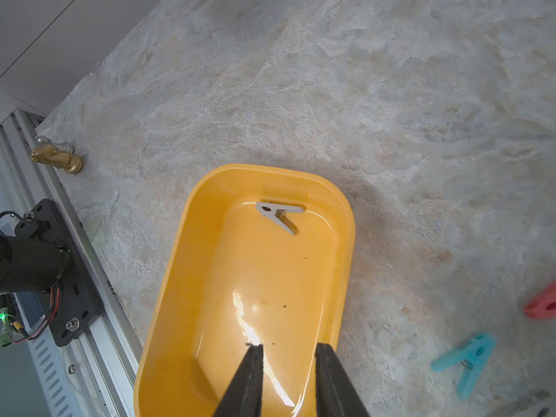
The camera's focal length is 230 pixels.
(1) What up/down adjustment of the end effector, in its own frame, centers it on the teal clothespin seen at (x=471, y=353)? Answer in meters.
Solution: 0.099m down.
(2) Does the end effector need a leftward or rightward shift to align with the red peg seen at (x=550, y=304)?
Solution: Right.
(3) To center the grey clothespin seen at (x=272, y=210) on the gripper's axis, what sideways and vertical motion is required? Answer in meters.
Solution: 0.022m left; 0.023m down.
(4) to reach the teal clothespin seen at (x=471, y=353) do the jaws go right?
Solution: Yes.
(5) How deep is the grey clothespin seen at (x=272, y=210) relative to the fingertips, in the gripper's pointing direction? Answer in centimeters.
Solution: ~18.0cm.
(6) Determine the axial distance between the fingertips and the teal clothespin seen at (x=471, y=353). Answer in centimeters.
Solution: ~7.1cm.
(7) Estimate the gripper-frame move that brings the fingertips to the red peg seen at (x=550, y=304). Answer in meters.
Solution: 0.220m right; 0.060m down; 0.087m forward.
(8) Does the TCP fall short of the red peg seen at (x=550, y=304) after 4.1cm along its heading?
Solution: Yes.
